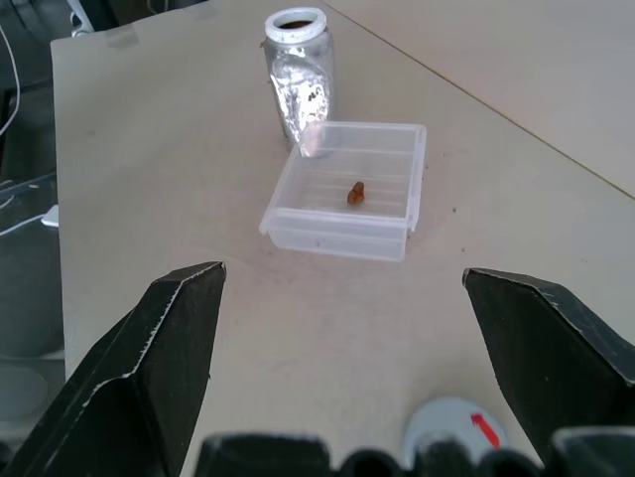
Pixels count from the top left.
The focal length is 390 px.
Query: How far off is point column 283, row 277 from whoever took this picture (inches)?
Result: 10.6
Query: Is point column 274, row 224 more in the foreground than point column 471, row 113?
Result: Yes.
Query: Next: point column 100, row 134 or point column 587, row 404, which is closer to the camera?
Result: point column 587, row 404
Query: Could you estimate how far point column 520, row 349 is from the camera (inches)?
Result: 3.1
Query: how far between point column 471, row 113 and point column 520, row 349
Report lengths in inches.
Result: 12.9
